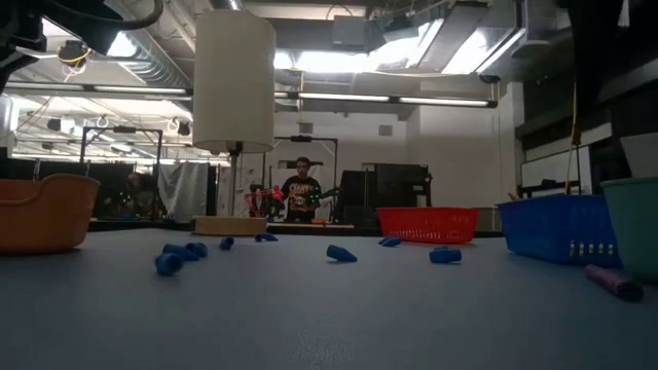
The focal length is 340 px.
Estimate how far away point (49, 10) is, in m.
0.233
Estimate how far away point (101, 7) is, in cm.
24.7
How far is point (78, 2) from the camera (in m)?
0.239
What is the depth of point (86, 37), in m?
0.247
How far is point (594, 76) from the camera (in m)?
0.171
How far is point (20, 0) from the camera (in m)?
0.220
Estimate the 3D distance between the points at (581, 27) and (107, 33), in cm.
30.8
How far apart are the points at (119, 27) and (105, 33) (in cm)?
1.2
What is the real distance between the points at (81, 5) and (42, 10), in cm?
2.4
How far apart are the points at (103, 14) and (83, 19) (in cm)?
1.3
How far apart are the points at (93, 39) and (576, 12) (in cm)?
31.1
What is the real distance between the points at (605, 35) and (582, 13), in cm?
2.0
